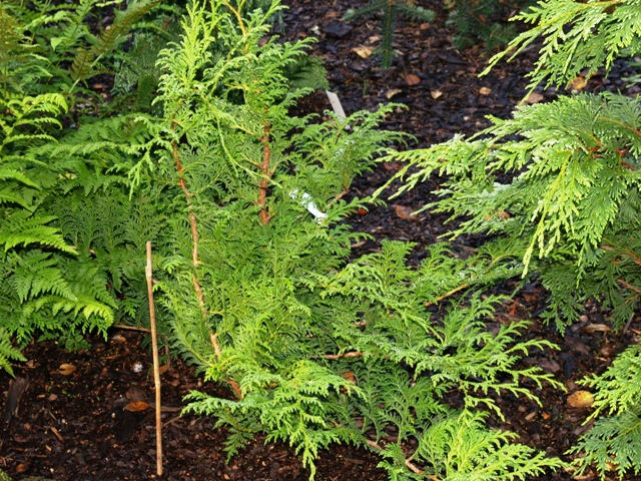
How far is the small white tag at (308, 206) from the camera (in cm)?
335.2
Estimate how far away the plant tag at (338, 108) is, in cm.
571.5
